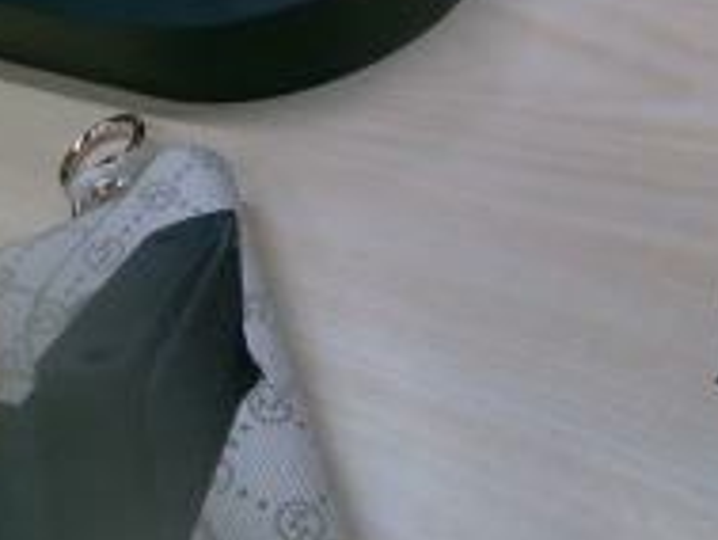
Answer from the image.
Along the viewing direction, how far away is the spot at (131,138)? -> About 0.243 m.
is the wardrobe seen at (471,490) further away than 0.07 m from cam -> I don't see any wardrobe in this image.
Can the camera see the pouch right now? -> Yes.
